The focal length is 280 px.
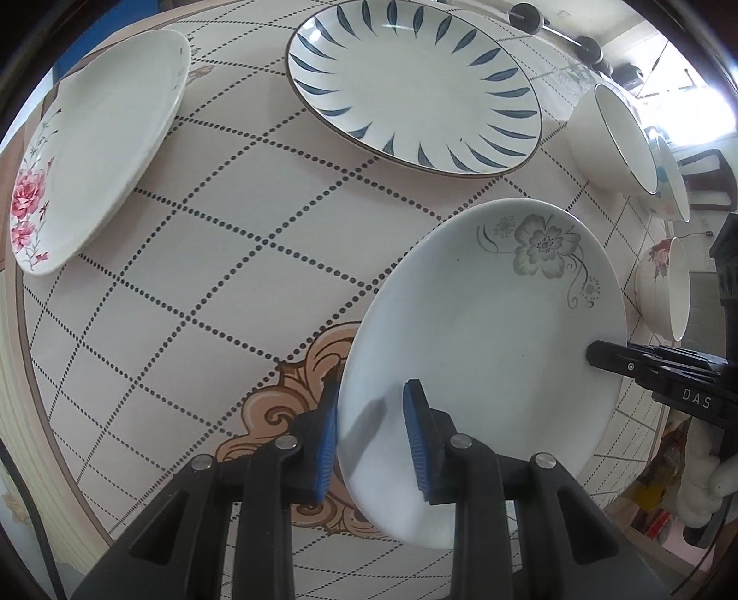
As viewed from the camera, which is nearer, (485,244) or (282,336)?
(485,244)

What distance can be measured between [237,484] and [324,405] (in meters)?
0.043

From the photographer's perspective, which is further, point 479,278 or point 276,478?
point 479,278

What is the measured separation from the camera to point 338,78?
0.144 m

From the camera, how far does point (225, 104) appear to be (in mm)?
131

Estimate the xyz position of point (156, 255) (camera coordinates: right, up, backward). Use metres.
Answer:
(-0.129, 0.035, -0.131)

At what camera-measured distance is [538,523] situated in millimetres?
45

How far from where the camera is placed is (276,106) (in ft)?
0.454

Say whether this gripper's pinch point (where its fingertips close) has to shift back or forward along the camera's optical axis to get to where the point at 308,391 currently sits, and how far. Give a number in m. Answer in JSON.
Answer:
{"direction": "forward", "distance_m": 0.024}

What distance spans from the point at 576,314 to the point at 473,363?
0.082 meters

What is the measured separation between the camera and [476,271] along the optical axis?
127 mm

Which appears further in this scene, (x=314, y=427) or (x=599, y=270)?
(x=599, y=270)

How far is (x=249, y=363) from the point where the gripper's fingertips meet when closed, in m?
0.070

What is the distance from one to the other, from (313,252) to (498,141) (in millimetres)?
149

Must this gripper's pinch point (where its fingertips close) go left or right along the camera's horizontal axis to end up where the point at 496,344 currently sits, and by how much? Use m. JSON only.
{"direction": "right", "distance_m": 0.068}

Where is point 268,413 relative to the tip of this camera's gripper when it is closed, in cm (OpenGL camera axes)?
(-6.0, -2.4, -2.0)

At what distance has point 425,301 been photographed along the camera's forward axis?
11.9cm

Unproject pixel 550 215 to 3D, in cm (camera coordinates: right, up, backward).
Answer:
(9.1, 5.0, -11.7)

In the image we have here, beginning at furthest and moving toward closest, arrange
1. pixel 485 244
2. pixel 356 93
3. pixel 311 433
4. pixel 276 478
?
1. pixel 356 93
2. pixel 485 244
3. pixel 311 433
4. pixel 276 478

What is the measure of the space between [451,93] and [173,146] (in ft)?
0.660

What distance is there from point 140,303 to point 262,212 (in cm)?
9.6

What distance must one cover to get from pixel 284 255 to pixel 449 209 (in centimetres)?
10.3

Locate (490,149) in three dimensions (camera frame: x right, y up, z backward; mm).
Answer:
(81, 111, -155)

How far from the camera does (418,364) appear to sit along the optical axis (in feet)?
0.423

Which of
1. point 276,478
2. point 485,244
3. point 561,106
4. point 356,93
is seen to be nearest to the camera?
point 276,478

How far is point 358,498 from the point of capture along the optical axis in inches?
3.97

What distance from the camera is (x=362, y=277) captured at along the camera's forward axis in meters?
0.156
